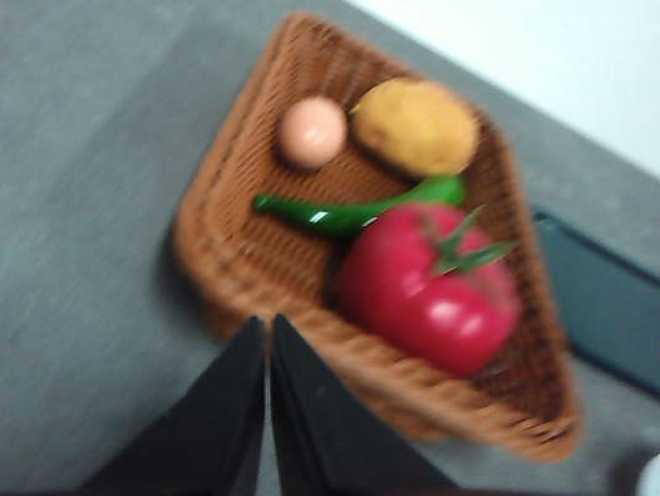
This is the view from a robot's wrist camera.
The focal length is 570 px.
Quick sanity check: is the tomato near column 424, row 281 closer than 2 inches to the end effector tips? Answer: No.
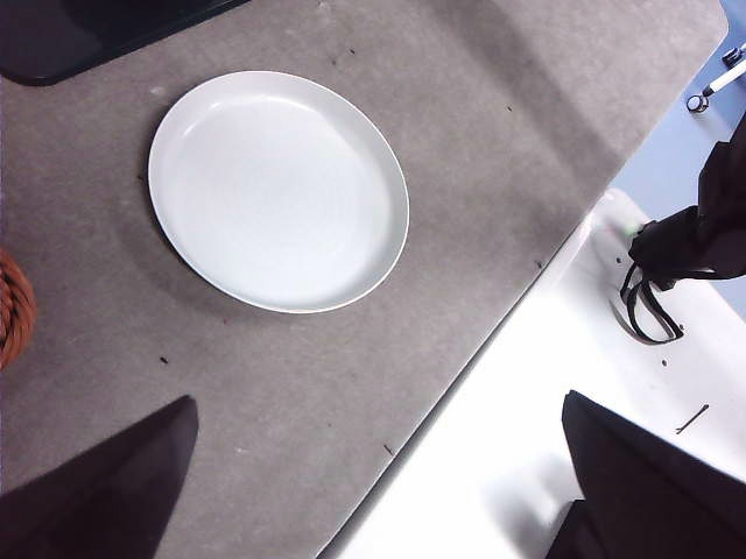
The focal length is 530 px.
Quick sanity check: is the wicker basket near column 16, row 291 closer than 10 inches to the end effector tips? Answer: Yes.
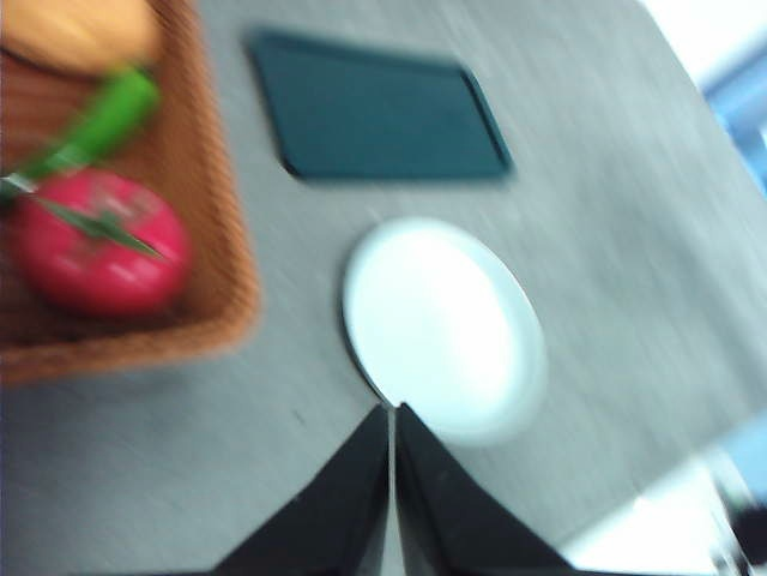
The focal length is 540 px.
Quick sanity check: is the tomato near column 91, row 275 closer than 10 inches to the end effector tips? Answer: Yes.
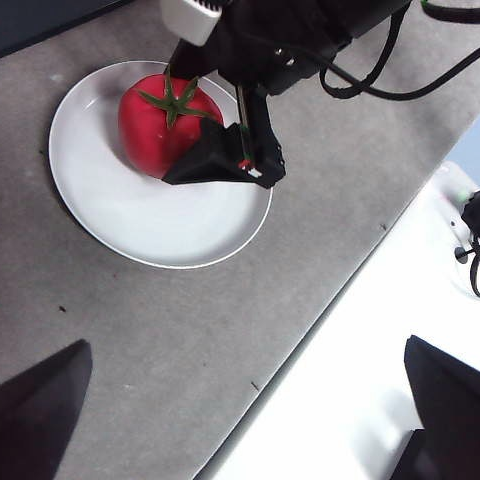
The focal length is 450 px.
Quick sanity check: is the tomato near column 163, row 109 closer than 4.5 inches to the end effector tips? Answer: No.
